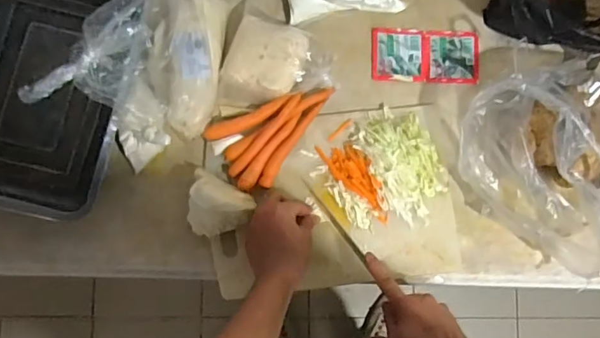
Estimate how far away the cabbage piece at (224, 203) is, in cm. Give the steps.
Endpoints: (189, 188), (247, 221)
Real size ≈ 8.4 cm
Size in pixels = √((247 - 189)² + (221 - 188)²) = 67 px
Focal length ≈ 490 px
Depth = focal length · real size / size in pixels = 490 · 8.4 / 67 = 61.4 cm
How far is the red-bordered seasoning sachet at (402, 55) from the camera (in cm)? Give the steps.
Endpoints: (371, 59), (426, 59)
Real size ≈ 8.2 cm
Size in pixels = 426 - 371 = 55 px
Depth = focal length · real size / size in pixels = 490 · 8.2 / 55 = 73.1 cm
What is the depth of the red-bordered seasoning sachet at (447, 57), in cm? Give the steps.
Endpoints: (423, 46), (478, 46)
Real size ≈ 8.2 cm
Size in pixels = 478 - 423 = 55 px
Depth = focal length · real size / size in pixels = 490 · 8.2 / 55 = 73.1 cm
